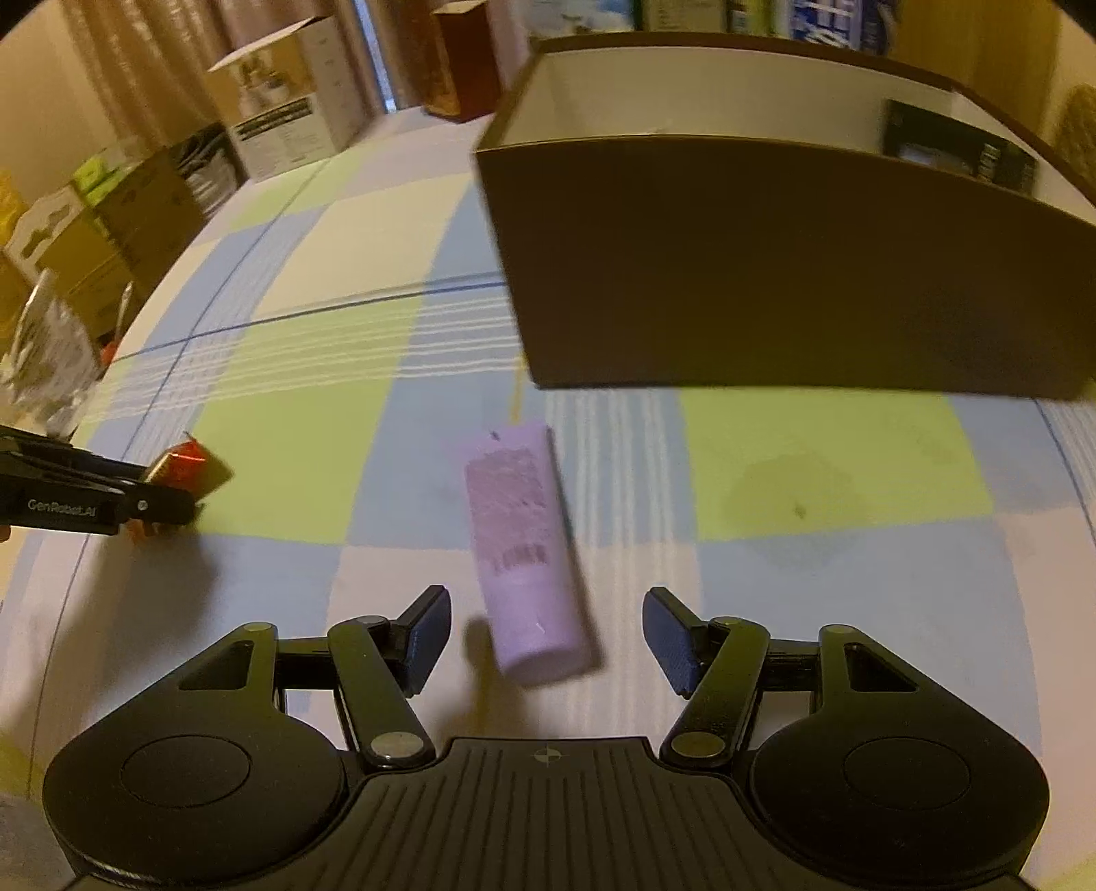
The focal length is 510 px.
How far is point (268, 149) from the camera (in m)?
0.474
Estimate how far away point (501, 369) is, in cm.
25.6
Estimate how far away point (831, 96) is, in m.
0.266
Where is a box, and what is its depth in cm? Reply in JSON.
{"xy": [287, 100], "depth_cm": 42.2}
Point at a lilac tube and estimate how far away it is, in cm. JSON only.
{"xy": [519, 539], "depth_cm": 17.4}
